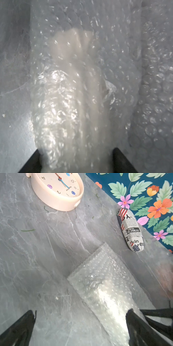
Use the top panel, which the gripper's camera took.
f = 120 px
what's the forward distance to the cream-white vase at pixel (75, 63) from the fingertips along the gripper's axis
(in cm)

About 1.7 centimetres.

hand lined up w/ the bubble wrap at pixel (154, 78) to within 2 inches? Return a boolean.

False

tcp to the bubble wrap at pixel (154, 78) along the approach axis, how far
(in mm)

About 53 millimetres.

